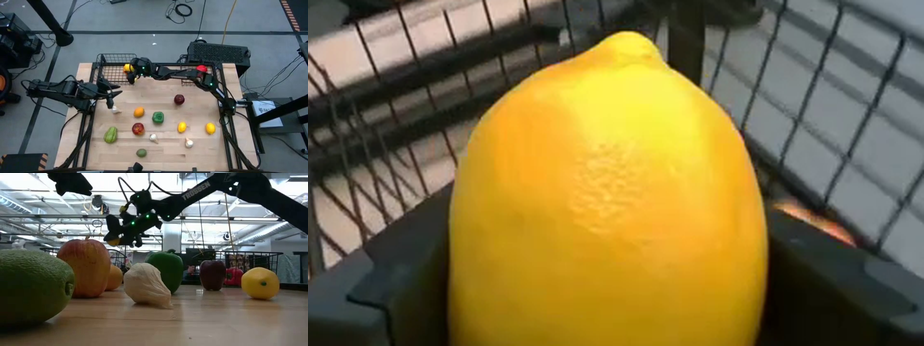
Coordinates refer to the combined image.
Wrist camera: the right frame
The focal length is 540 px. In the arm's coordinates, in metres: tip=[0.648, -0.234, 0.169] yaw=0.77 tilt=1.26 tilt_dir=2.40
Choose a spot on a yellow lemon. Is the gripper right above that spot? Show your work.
Yellow lemon: at (605, 226)
Spot straight below the gripper: (601, 203)
Gap right in the image ≈ 0.002 m
Gap up in the image ≈ -0.030 m
Image right, in the arm's axes = (cos(yaw), sin(yaw)) = (cos(0.77), sin(0.77)) = (0.718, 0.696)
Image up, in the arm's axes = (-sin(yaw), cos(yaw)) = (-0.696, 0.718)
Move = gap right · image right + gap up · image up = 0.002 · (0.718, 0.696) + (-0.030) · (-0.696, 0.718) = (0.022, -0.020) m
New position = tip + move = (0.648, -0.234) + (0.022, -0.020) = (0.670, -0.254) m
Length of the move = √(0.022² + (-0.020)²) = 0.030 m
Lined up (within 0.02 m)? 0.030 ≥ 0.02, so no
